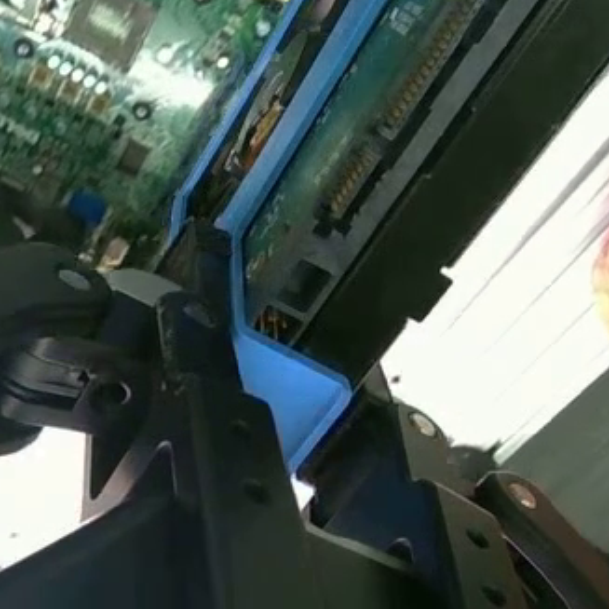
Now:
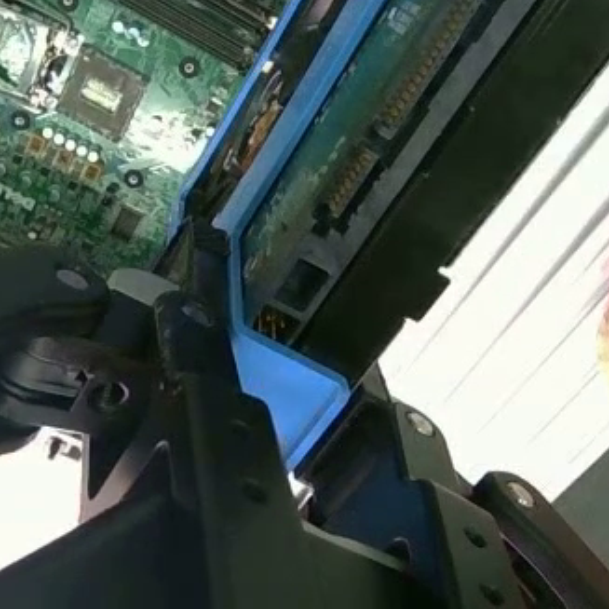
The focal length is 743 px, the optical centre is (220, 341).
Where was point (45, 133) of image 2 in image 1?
[50, 62]
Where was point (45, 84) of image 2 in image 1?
[50, 10]
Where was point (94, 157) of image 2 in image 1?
[101, 88]
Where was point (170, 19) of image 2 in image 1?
out of view
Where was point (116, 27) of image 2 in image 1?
out of view
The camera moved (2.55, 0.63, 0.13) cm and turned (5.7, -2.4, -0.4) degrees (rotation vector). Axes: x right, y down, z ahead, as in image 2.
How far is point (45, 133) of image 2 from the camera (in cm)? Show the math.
Same point in image 1: (50, 62)
Lens distortion: small
Corrected for the turn = (50, 62) rotated by (-5.7, 2.4, 0.4) degrees = (89, 145)
Parallax in x = 89 - 45 = 44 px
Pixels from centre = 89 - 220 = -131 px
Depth = (focal length * move right - pixels from centre * move ahead) / parallax = (743 * 2.55 - (-131) * 0.13) / 44 = (1894.65 - (-17.03)) / 44 = 1911.68 / 44 = 43.4 cm
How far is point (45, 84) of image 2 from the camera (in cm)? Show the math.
Same point in image 1: (50, 10)
Lens distortion: small
Corrected for the turn = (50, 10) rotated by (-5.7, 2.4, 0.4) degrees = (90, 96)
Parallax in x = 90 - 45 = 45 px
Pixels from centre = 90 - 220 = -130 px
Depth = (focal length * move right - pixels from centre * move ahead) / parallax = (743 * 2.55 - (-130) * 0.13) / 45 = (1894.65 - (-16.9)) / 45 = 1911.55 / 45 = 42.5 cm
